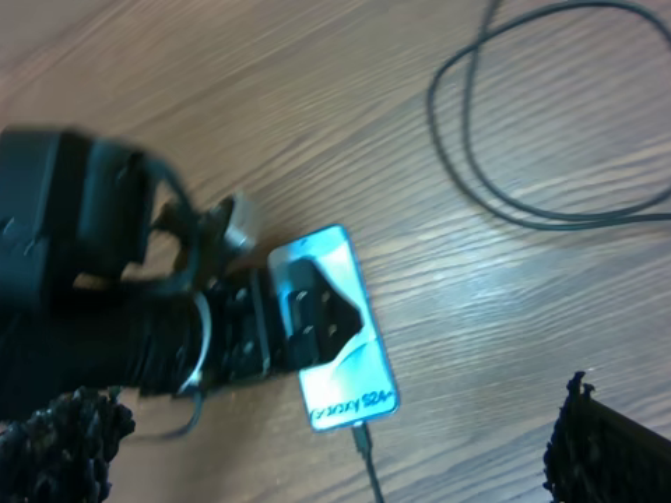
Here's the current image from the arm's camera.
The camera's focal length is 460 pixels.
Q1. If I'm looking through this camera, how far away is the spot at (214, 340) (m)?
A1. 0.26 m.

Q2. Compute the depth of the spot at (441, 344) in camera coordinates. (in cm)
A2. About 35 cm from the camera.

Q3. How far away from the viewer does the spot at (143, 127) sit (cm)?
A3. Its depth is about 47 cm.

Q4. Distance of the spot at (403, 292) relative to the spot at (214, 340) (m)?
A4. 0.17 m

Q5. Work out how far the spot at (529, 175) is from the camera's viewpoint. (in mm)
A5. It's 350 mm away.

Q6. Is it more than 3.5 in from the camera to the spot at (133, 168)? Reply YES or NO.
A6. YES

